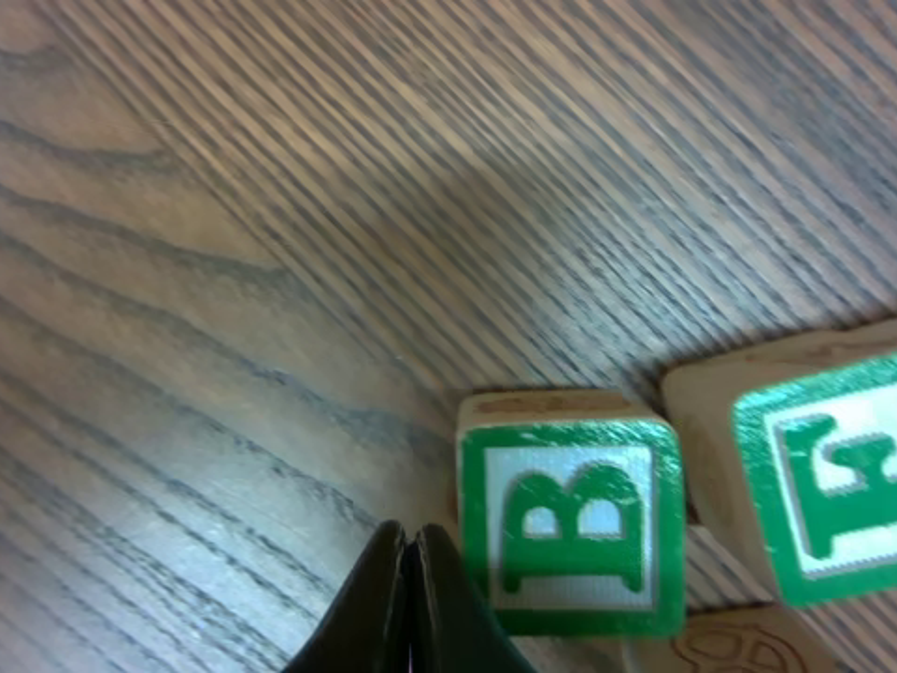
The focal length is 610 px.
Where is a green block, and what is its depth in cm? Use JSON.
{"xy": [864, 436], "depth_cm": 7.9}
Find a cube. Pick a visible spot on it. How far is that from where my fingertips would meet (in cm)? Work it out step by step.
Where the fingertips would meet: pixel (406, 556), depth ≈ 9.5 cm
Cube: pixel (569, 451), depth ≈ 8.8 cm
Forward = object depth - fingertip depth = 8.8 - 9.5 = -0.7 cm
Right of the fingertips ≈ 2.4 cm
Down from the fingertips ≈ -1.8 cm
Straight-line distance = √(forward² + right² + down²) = √((-0.7)² + 2.4² + (-1.8)²) = 3.1 cm
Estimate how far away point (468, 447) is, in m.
0.090
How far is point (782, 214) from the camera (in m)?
0.106
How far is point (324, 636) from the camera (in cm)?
6.1
